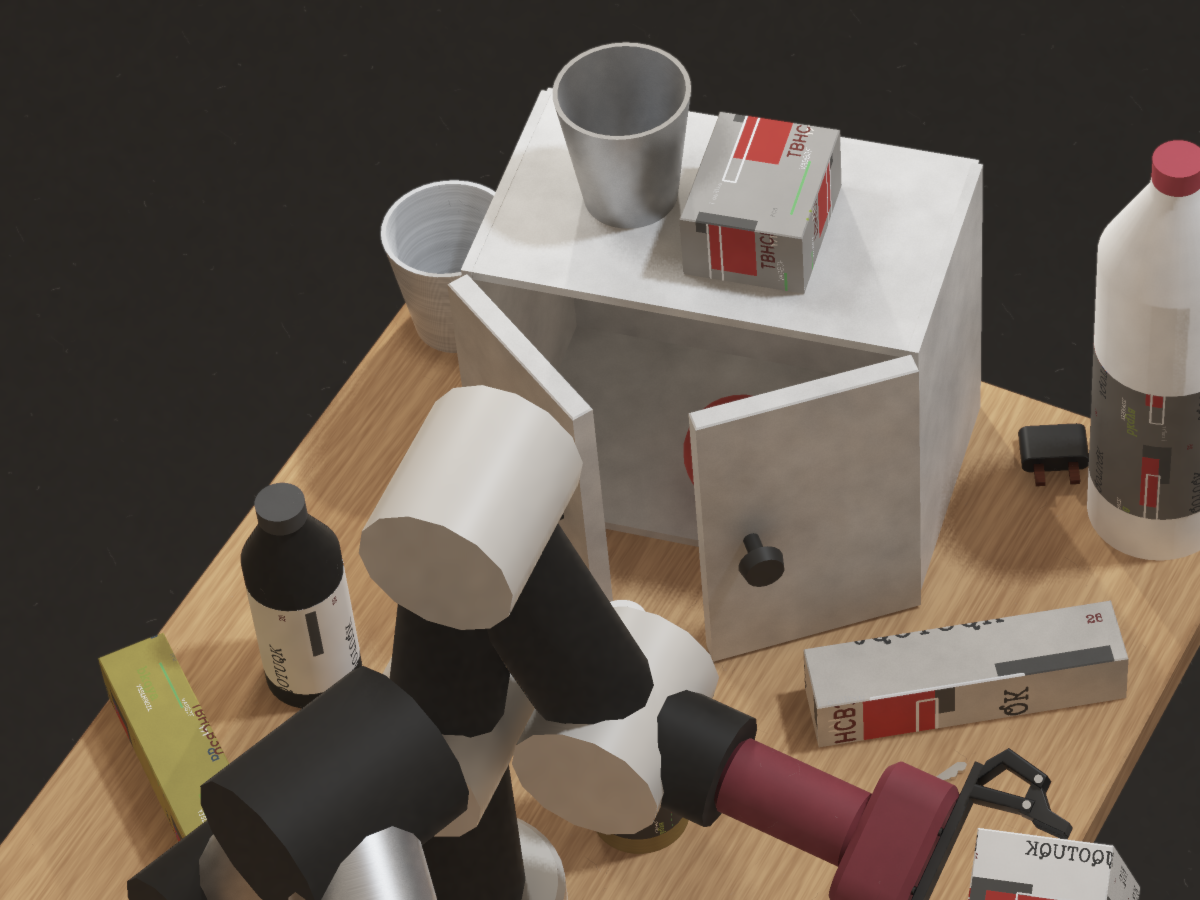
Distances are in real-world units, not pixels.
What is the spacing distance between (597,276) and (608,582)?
192 mm

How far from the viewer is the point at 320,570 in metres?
2.31

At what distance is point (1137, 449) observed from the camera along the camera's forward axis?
2.35m

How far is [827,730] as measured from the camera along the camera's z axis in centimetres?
233.1

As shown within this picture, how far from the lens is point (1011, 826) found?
229.7 cm

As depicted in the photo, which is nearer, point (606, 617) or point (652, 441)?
point (606, 617)

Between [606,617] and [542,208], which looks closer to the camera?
[606,617]

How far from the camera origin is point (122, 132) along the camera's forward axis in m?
4.02

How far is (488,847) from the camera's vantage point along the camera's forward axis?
7.150 ft

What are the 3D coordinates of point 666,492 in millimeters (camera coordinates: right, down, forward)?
(43, 27, 2475)

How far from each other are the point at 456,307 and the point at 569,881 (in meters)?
0.35

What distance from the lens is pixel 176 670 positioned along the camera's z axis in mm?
2364

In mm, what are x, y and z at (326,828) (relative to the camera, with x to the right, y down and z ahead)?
(-133, 185, 1886)

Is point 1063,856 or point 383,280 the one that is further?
point 383,280

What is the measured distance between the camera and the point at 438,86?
13.231 ft

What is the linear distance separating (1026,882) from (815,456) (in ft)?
1.29

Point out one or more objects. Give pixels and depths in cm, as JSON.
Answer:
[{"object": "bottle", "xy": [1149, 367], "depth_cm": 228.7}, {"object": "box", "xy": [965, 673], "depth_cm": 232.2}]

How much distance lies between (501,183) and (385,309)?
1475 mm
